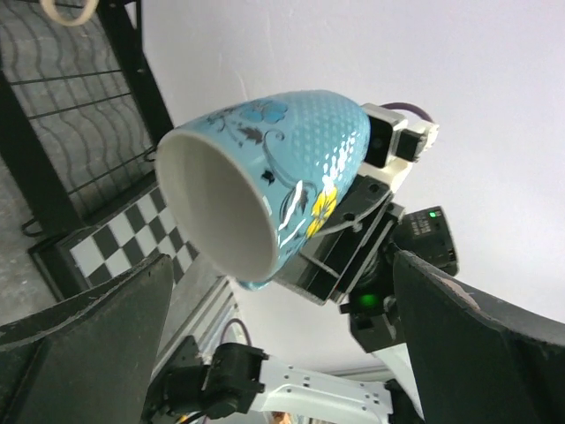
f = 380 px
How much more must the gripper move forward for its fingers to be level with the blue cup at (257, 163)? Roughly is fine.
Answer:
3 cm in the pointing direction.
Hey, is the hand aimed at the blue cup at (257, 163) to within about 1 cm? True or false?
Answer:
False
